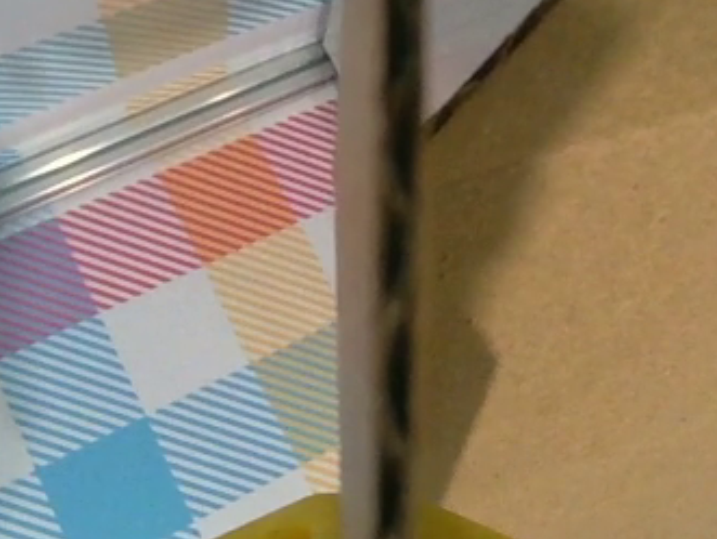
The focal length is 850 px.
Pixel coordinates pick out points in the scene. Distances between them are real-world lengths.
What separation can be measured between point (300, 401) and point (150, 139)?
242mm

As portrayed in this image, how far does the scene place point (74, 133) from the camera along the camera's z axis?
653mm

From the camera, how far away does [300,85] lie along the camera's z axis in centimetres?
71.8

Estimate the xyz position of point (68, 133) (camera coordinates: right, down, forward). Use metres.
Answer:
(-0.223, -0.105, 0.647)

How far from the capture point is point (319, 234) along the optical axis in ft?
2.319

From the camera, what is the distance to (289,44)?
2.260ft

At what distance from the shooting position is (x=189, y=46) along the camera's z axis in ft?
2.008

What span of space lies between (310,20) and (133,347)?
0.292 m

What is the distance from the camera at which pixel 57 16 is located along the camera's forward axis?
0.501 m

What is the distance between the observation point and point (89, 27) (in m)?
0.527

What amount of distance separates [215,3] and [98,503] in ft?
1.219

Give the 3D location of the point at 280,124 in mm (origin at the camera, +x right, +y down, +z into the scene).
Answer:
(-67, -125, 724)

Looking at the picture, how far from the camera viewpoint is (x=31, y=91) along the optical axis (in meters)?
0.566

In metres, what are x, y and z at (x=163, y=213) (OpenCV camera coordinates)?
(-0.159, -0.046, 0.690)

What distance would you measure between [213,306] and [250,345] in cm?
4.3

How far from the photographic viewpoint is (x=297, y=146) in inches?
28.44
